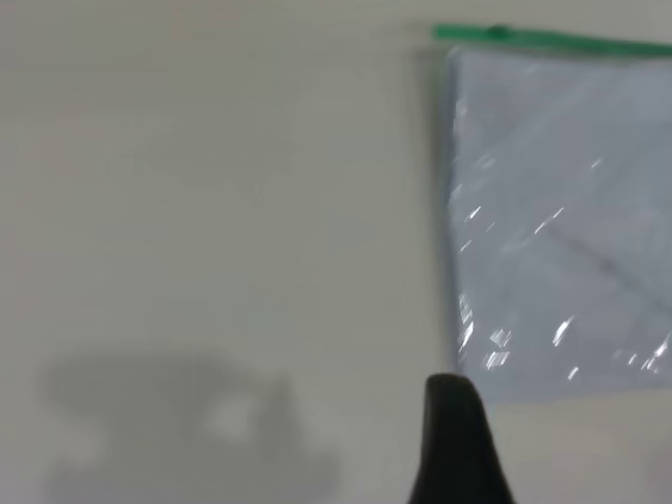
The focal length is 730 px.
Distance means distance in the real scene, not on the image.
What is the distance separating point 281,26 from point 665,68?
10.80 inches

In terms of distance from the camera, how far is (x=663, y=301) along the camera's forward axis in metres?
0.50

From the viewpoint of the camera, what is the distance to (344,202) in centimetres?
47.3

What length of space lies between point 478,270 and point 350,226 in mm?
89

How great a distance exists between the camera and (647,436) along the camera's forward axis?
47.9cm

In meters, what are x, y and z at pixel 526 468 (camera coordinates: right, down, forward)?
(0.119, 0.135, 0.459)

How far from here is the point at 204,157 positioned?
462mm

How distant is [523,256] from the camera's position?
1.592 feet

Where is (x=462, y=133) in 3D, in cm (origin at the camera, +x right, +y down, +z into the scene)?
(8.5, -8.0, 49.3)

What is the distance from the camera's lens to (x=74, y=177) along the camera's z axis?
1.459 ft

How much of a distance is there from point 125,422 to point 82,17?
0.828ft

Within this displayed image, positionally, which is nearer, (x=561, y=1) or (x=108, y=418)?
(x=108, y=418)

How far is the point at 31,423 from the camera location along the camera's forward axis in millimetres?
411

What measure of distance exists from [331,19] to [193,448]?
0.954 feet

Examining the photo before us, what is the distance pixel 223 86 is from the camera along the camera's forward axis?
47.3cm

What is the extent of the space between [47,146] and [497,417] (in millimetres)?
324

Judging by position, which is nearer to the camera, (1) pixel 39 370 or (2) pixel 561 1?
(1) pixel 39 370

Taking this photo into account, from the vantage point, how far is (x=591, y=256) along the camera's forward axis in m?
0.49

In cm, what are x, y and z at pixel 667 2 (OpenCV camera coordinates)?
(24.3, -18.3, 54.4)

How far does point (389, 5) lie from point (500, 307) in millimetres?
218
